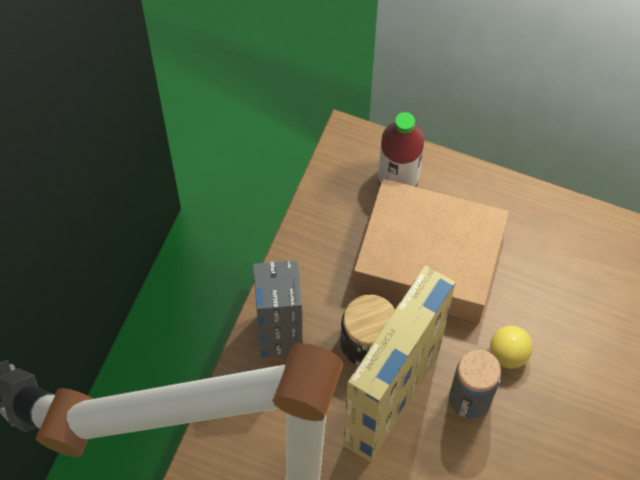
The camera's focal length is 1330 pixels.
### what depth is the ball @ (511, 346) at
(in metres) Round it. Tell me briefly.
It's about 2.1 m away.

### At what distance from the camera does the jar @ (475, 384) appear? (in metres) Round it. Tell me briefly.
Estimated at 2.0 m.

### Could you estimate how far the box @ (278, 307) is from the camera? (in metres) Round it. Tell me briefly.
That's 1.9 m.

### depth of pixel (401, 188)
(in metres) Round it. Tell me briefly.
The depth is 2.2 m.

